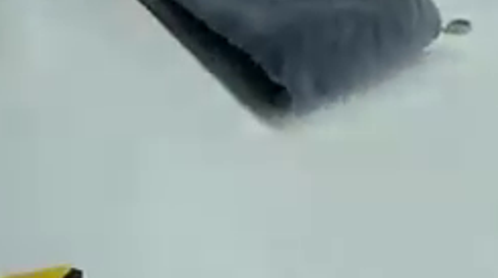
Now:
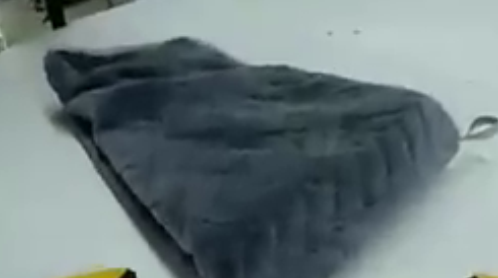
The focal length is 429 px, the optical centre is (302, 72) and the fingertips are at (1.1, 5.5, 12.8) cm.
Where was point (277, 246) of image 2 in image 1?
[312, 49]
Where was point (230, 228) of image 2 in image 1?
[275, 36]
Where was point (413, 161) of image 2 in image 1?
[409, 29]
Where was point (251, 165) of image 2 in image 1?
[290, 5]
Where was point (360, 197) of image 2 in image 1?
[372, 35]
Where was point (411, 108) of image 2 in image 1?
out of view
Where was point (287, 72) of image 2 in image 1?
out of view
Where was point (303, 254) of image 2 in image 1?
[329, 61]
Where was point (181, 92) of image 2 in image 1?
out of view
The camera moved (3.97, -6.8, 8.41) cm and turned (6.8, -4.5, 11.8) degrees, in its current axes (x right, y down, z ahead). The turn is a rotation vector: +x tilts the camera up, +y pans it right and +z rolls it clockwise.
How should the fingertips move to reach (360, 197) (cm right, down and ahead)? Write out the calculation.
Same point in image 1: (372, 35)
Lens distortion: small
With the camera's turn undone = (372, 35) rotated by (-6.8, 4.5, -11.8) degrees = (402, 68)
Disparity in y = 68 − 197 = -129 px
Pixels from centre = 68 − 72 = -4 px
Depth = (focal length × move down − pixels from centre × move ahead) ÷ disparity = (429 × (-6.8) − (-4) × 8.41) ÷ (-129) = (-2917.2 − (-33.64)) ÷ (-129) = -2883.56 ÷ (-129) = 22.4 cm
Right of the camera ≈ 3.2 cm
Down from the camera ≈ 6.8 cm
From the fingertips = (right, down, depth) − fingertips = (3.2, 6.8, 22.4) − (1.1, 5.5, 12.8) = (2.1, 1.3, 9.6) cm
Between the fingers? no
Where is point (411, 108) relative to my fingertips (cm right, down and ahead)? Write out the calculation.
Same point in image 1: out of view, so can't triangulate
Estimated depth ≈ 26.4 cm
Right of the camera ≈ 6.9 cm
Down from the camera ≈ 2.3 cm
From the fingertips = (right, down, depth) − fingertips = (6.9, 2.3, 26.4) − (1.1, 5.5, 12.8) = (5.8, -3.2, 13.6) cm
Between the fingers? no
